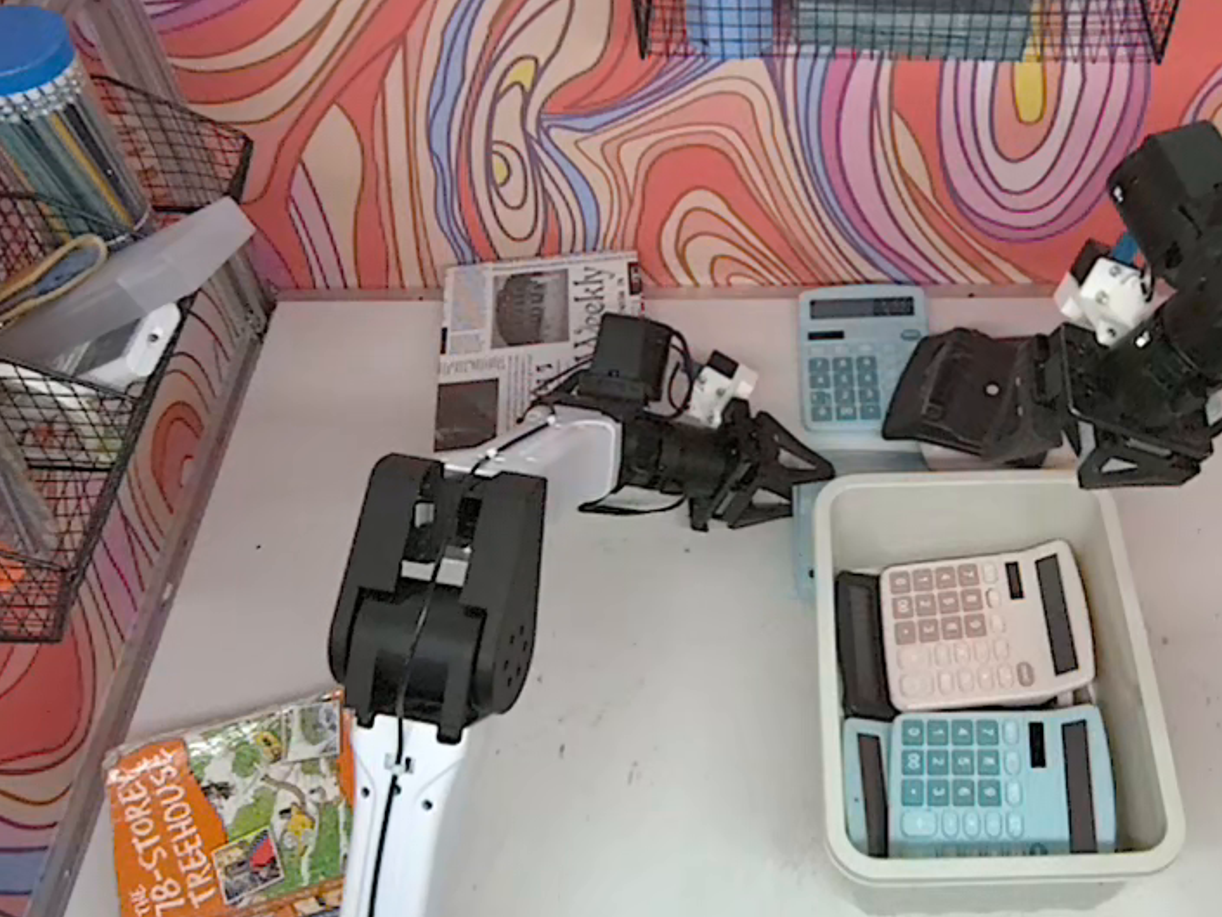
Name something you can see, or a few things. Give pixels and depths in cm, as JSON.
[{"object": "blue lid pencil jar", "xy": [18, 68], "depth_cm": 70.3}, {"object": "white box in side basket", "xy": [115, 326], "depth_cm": 73.6}]
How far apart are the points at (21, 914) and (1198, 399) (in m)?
0.88
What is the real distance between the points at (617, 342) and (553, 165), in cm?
28.4
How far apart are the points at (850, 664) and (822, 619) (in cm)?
8.8
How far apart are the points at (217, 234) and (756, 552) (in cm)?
47.4
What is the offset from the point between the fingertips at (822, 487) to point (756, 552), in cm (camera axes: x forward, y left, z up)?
-1.2, 5.4, -5.2
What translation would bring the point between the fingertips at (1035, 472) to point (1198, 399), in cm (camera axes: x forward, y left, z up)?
-11.7, -6.7, 4.5
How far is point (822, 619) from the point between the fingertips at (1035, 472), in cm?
17.2
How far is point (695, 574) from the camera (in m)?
1.02
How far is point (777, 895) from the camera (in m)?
0.88
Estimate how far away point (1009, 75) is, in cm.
110.0
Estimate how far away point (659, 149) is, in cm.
114.4
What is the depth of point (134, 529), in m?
1.06
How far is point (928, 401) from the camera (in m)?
1.07
